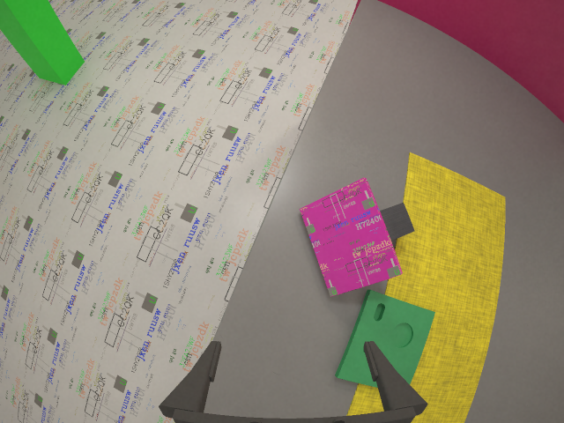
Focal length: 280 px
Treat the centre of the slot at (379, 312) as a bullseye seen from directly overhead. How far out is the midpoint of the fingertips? 0.158 meters.
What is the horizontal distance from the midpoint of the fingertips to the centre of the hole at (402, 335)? 0.203 meters.
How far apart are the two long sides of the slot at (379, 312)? 0.014 meters.
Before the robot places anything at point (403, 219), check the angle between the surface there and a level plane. 0 degrees.
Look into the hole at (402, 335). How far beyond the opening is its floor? 0.005 meters.
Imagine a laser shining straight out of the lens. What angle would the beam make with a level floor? 74 degrees.
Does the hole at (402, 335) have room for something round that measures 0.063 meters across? No.
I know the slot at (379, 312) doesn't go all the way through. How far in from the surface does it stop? 0.012 meters.
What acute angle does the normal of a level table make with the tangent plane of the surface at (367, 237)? 49 degrees.
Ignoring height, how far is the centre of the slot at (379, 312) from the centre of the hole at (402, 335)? 0.056 meters.
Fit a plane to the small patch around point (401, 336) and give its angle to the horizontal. 0 degrees.
